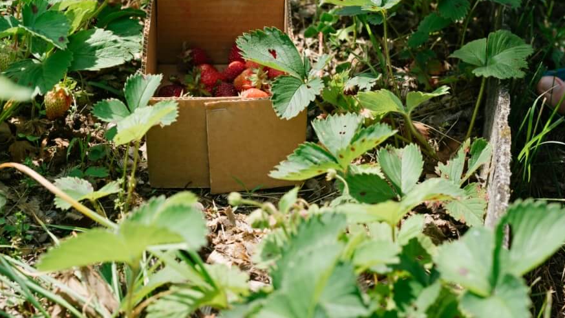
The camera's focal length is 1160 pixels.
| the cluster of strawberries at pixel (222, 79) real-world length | 136 mm |
